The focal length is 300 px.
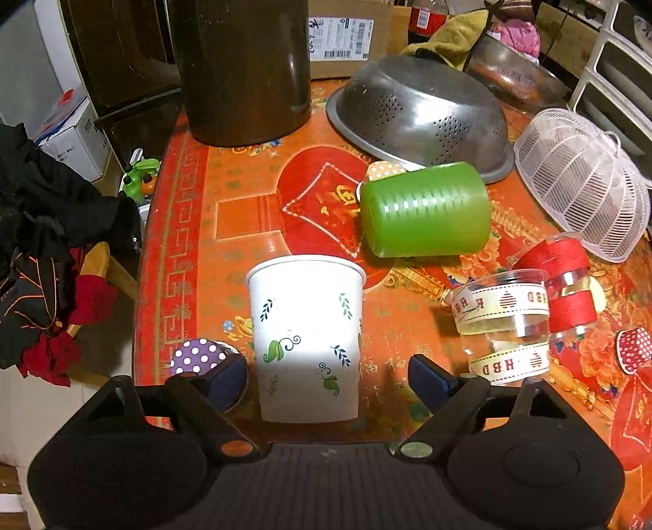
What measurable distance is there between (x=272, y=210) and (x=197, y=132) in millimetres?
159

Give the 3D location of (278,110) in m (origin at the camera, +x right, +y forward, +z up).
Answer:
(-0.052, 0.289, 0.195)

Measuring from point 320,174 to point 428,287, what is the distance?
0.490 ft

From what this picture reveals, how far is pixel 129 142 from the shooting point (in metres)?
0.815

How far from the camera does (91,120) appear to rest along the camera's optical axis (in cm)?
63.8

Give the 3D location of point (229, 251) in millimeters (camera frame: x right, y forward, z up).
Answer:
(-78, 237, 30)

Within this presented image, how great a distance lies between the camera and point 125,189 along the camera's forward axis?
81.8cm

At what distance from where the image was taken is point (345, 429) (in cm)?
17.9

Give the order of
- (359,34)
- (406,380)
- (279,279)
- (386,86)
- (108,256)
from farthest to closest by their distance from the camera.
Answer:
(108,256) → (359,34) → (386,86) → (406,380) → (279,279)

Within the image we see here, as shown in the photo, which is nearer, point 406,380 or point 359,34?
point 406,380

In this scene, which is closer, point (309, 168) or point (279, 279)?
point (279, 279)

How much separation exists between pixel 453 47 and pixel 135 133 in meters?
0.982

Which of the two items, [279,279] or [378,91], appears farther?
[378,91]

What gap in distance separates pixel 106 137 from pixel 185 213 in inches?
36.03

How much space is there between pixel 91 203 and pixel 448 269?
0.862 metres

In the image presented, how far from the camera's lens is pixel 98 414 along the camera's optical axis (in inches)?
2.63

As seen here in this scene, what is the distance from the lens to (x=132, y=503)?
36mm

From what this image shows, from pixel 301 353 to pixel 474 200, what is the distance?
148 mm

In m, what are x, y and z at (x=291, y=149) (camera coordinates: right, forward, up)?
(-0.036, 0.300, 0.149)

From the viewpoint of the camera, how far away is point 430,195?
0.185 m

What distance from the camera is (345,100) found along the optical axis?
317mm

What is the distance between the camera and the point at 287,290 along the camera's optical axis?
0.146 metres

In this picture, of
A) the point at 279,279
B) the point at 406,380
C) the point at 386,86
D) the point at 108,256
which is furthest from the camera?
the point at 108,256
